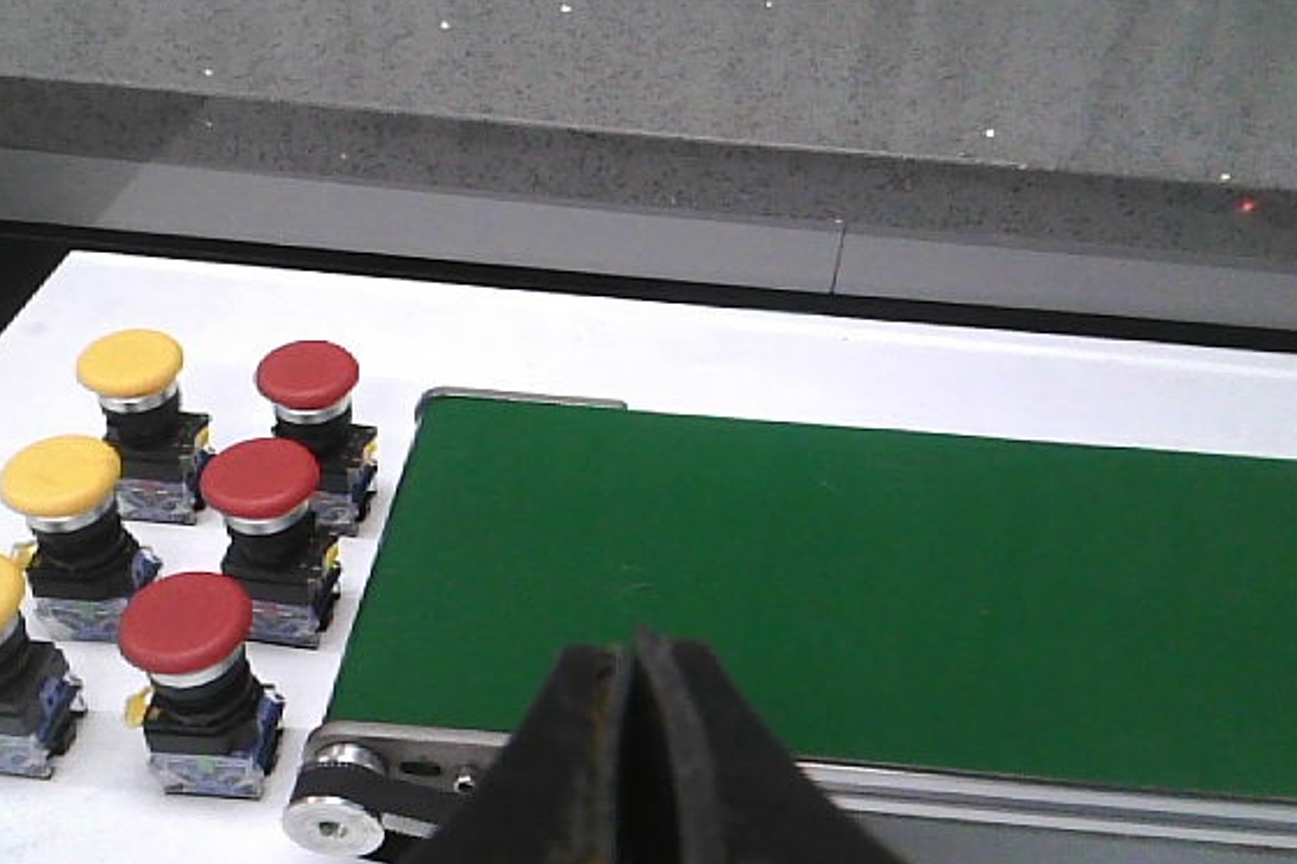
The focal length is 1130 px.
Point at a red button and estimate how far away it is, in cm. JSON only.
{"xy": [184, 624], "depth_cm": 33.8}
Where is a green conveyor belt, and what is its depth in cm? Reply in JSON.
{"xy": [939, 601], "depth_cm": 36.6}
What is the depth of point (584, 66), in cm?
60.0
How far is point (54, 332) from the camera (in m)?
0.56
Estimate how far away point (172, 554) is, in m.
0.46
